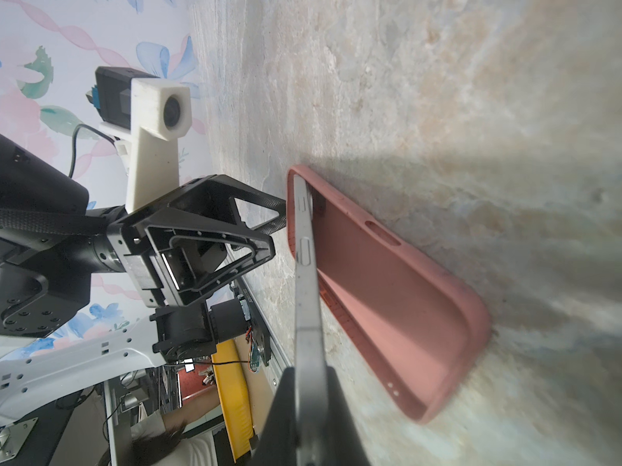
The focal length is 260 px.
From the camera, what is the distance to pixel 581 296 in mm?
68

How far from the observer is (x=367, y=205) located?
0.137 metres

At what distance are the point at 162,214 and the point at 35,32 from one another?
0.583 metres

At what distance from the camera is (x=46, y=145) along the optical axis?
50.1 cm

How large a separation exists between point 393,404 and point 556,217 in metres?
0.126

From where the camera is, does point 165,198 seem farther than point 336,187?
Yes

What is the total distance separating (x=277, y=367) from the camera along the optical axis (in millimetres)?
390

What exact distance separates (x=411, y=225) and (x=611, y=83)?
0.217 ft

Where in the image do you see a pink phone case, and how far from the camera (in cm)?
[392,290], 12.8 cm

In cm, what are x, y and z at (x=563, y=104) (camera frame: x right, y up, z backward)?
(6.2, 2.9, -6.4)

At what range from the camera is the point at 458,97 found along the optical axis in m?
0.086

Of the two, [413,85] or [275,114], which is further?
[275,114]

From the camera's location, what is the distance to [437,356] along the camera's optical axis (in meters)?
0.111

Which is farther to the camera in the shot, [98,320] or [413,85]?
[98,320]

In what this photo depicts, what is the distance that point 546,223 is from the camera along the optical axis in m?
0.072

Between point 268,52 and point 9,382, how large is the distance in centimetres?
48.4

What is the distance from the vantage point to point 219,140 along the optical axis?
463 millimetres

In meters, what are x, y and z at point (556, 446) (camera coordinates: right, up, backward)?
(0.074, -0.061, -0.079)
